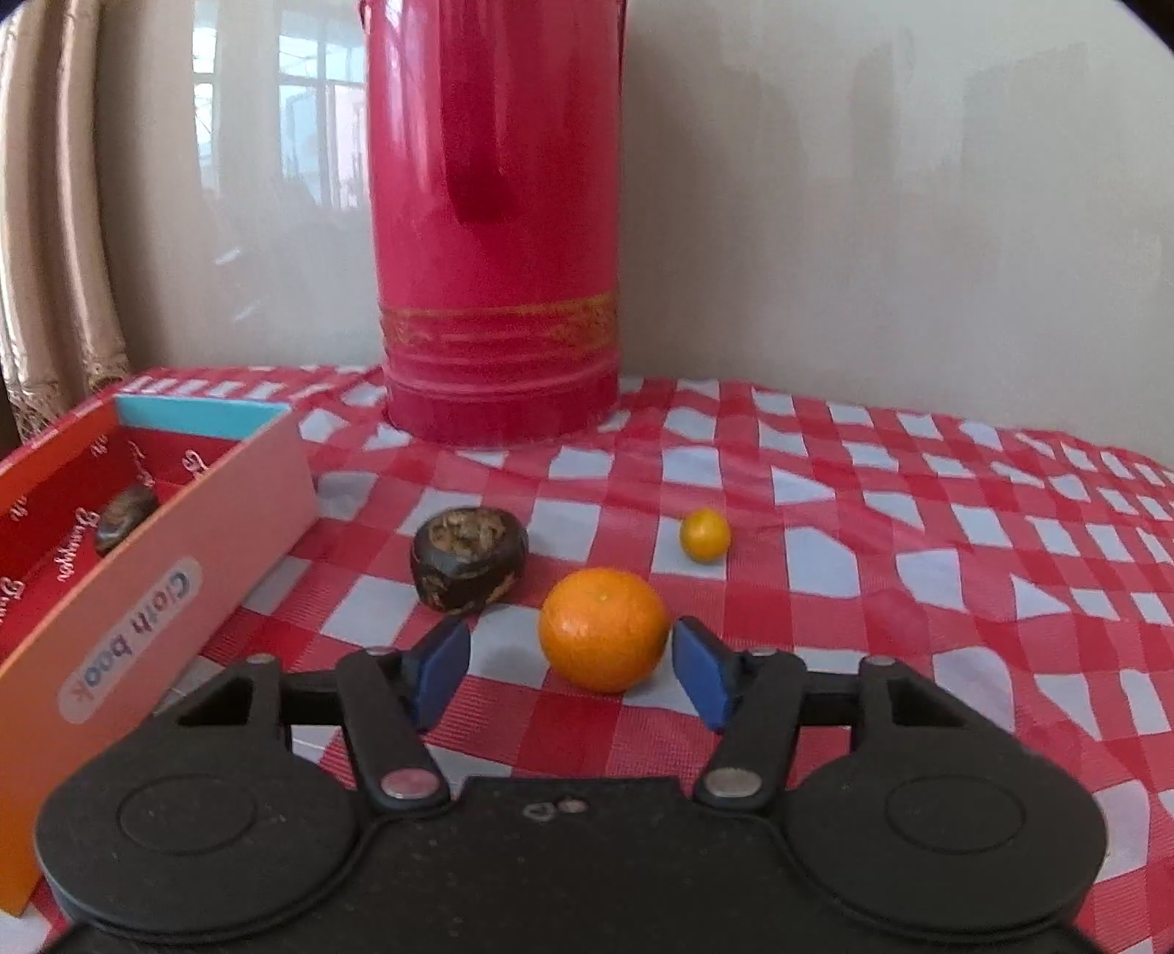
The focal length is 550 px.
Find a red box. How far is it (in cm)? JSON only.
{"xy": [159, 546], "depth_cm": 14.4}
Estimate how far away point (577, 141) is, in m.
0.229
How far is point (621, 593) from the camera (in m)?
0.156
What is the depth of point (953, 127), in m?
0.250
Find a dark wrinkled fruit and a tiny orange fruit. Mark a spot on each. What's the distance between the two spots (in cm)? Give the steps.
Dark wrinkled fruit: pixel (469, 558), depth ≈ 18.6 cm
Tiny orange fruit: pixel (704, 533), depth ≈ 20.9 cm
Offset in the image plane ≈ 8.7 cm
Depth offset = 20.9 − 18.6 = 2.3 cm
Total distance = √(offset in the image plane² + depth offset²) = √(8.7² + 2.3²) = 9.0 cm
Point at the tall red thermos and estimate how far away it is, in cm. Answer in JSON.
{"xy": [500, 220], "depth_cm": 23.3}
